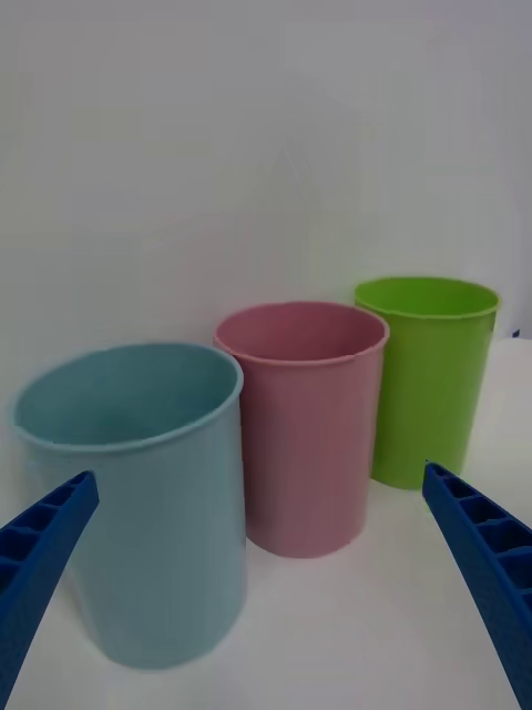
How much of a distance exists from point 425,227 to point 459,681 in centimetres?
53.5

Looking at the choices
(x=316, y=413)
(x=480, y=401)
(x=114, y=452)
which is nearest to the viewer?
(x=114, y=452)

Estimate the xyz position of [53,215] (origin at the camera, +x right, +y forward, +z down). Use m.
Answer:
(-0.172, 0.353, -0.115)

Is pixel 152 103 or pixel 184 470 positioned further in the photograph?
pixel 152 103

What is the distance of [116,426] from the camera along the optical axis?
1.251 ft

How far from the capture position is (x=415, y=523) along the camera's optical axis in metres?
0.464

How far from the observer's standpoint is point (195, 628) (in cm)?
33.2

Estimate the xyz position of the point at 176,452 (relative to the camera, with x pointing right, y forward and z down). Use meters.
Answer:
(-0.051, 0.256, 0.056)

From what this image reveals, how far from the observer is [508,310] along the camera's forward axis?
0.850m

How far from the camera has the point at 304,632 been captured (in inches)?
14.29

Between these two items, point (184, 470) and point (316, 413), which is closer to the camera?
point (184, 470)

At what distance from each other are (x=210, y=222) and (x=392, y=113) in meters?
0.281

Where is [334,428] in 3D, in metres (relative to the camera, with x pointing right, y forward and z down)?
(0.060, 0.372, 0.061)

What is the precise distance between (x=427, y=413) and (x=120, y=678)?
1.214 ft

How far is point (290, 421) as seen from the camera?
362mm

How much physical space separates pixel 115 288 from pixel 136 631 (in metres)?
0.281

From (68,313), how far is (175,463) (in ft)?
0.654

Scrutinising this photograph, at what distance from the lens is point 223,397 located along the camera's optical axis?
0.350 meters

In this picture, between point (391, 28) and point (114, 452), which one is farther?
point (391, 28)

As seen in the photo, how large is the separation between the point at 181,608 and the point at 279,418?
0.158 m

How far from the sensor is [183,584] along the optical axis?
0.307 metres

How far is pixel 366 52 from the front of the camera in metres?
0.480

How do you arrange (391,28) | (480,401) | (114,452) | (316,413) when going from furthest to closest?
(480,401), (391,28), (316,413), (114,452)
